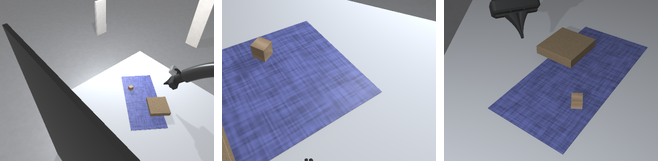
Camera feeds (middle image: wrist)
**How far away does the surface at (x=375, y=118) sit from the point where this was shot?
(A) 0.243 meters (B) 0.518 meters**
A

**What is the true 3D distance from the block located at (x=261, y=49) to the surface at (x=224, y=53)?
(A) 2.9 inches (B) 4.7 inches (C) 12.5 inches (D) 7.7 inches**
A

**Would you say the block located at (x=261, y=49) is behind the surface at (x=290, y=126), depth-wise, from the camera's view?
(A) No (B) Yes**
B

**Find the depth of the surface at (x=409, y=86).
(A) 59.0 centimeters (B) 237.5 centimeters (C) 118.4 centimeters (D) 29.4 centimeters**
D

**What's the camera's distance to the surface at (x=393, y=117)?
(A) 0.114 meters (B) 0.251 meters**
B

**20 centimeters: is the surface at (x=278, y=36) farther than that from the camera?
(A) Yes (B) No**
A

